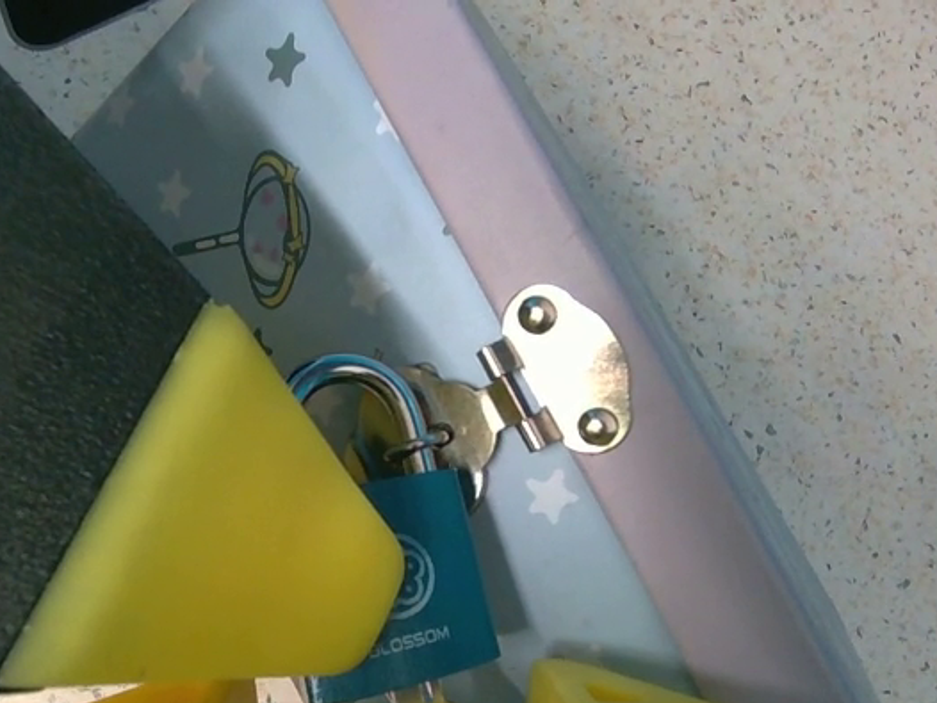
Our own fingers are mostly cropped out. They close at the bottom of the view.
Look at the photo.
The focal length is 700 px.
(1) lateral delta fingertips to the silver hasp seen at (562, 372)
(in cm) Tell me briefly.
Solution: Estimate: 2.1 centimetres right.
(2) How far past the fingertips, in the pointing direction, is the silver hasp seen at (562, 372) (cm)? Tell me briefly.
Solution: 1.5 centimetres along the approach axis.
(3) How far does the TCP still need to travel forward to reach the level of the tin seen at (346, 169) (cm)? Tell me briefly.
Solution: About 3.8 centimetres.
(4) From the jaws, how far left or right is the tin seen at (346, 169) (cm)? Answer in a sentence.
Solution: It's 0.7 centimetres left.
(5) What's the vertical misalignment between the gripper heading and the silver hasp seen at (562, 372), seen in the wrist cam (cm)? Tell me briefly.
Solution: Around 4.0 centimetres up, I think.
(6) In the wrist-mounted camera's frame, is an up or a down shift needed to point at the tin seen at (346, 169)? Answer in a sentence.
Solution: The gripper should go up.
